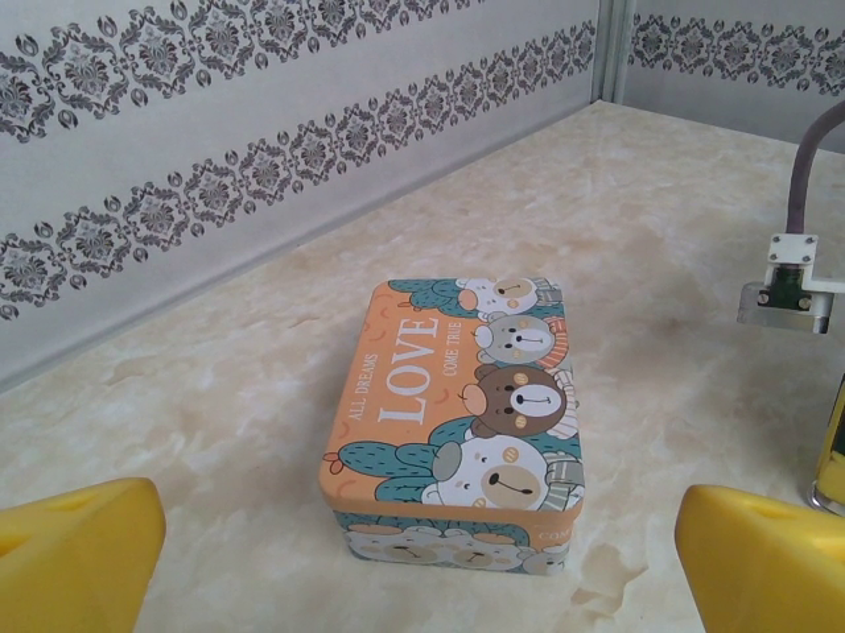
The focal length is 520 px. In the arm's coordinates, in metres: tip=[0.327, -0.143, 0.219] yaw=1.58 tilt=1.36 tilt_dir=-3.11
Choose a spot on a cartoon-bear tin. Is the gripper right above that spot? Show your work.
Cartoon-bear tin: at (453, 468)
Spot straight below the gripper: below the picture
Error right in the picture ≈ 0.004 m
Error up in the picture ≈ 0.101 m
Picture right, in the arm's axes = (cos(yaw), sin(yaw)) = (cos(1.58), sin(1.58)) = (-0.009, 1.000)
Picture up, in the arm's axes = (-sin(yaw), cos(yaw)) = (-1.000, -0.009)
Move = error right · picture right + error up · picture up = 0.004 · (-0.009, 1.000) + 0.101 · (-1.000, -0.009) = (-0.101, 0.003) m
New position = tip + move = (0.327, -0.143) + (-0.101, 0.003) = (0.226, -0.140) m
Length of the move = √((-0.101)² + 0.003²) = 0.101 m
Lined up (within 0.02 m)? 0.101 ≥ 0.02, so no
